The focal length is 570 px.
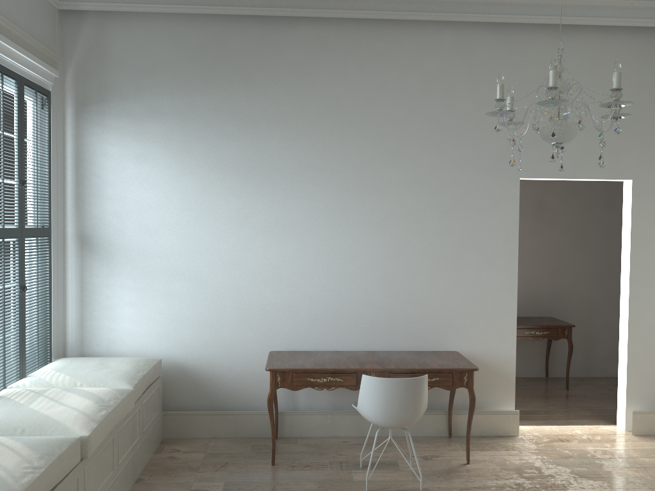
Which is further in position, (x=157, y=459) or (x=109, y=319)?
(x=109, y=319)

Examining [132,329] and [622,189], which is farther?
[622,189]

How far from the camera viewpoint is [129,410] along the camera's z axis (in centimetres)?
333

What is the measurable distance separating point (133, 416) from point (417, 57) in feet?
10.7

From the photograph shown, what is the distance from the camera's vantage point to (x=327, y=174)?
4.36m

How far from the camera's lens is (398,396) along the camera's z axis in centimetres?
337

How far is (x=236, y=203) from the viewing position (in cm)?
433

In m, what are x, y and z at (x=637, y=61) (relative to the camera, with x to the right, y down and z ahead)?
(2.43, -1.44, 4.44)

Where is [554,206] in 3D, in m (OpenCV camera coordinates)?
(2.44, -0.42, 6.10)

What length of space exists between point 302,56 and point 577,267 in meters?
3.81

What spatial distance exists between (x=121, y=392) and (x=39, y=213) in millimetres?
1522

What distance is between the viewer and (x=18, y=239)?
3.56m

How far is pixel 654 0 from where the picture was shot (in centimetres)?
427

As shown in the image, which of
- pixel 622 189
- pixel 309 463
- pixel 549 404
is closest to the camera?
pixel 309 463

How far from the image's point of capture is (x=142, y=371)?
12.5ft

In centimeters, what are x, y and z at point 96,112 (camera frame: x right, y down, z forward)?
(-173, -100, 426)

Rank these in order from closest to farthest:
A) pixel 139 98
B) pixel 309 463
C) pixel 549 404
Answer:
pixel 309 463 < pixel 139 98 < pixel 549 404

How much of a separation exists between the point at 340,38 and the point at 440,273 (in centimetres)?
197

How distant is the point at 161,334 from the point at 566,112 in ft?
10.6

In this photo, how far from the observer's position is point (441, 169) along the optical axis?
14.4ft

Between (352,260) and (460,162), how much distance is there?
3.72 feet

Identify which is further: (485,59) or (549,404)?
(549,404)

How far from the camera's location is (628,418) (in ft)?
14.9
